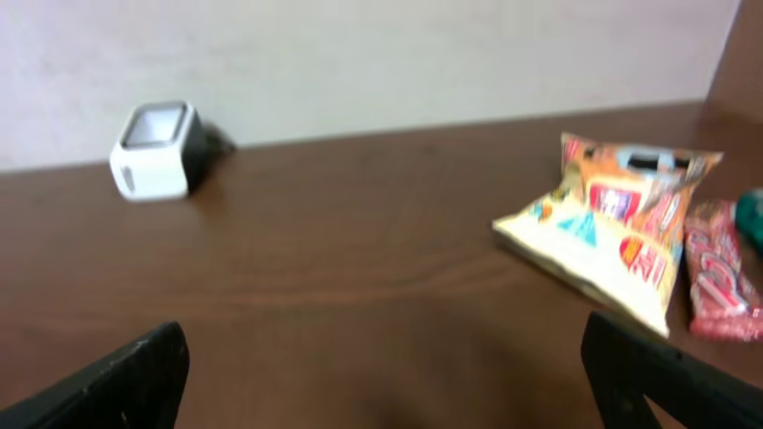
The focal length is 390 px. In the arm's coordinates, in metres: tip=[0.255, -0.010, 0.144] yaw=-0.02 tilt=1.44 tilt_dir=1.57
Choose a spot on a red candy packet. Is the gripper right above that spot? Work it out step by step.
Red candy packet: at (721, 286)
Going straight down, the gripper lands: below the image
Offset right in the image ≈ 0.232 m
Offset up in the image ≈ 0.145 m
Image right, in the arm's axes = (cos(yaw), sin(yaw)) = (cos(-0.02), sin(-0.02)) = (1.000, -0.020)
Image up, in the arm's axes = (-sin(yaw), cos(yaw)) = (0.020, 1.000)
Move = offset right × image right + offset up × image up = 0.232 × (1.000, -0.020) + 0.145 × (0.020, 1.000) = (0.235, 0.140) m
Target = tip + move = (0.255, -0.010) + (0.235, 0.140) = (0.490, 0.130) m
Length of the move = √(0.235² + 0.140²) = 0.274 m
Lined up (within 0.02 m)? 0.274 ≥ 0.02, so no
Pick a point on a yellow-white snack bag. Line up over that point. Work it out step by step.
Yellow-white snack bag: at (608, 227)
Going straight down, the gripper lands: below the image
Offset right in the image ≈ 0.165 m
Offset up in the image ≈ 0.183 m
Image right, in the arm's axes = (cos(yaw), sin(yaw)) = (cos(-0.02), sin(-0.02)) = (1.000, -0.020)
Image up, in the arm's axes = (-sin(yaw), cos(yaw)) = (0.020, 1.000)
Move = offset right × image right + offset up × image up = 0.165 × (1.000, -0.020) + 0.183 × (0.020, 1.000) = (0.169, 0.180) m
Target = tip + move = (0.255, -0.010) + (0.169, 0.180) = (0.424, 0.170) m
Length of the move = √(0.169² + 0.180²) = 0.247 m
Lined up already (within 0.02 m)? 0.247 ≥ 0.02, so no
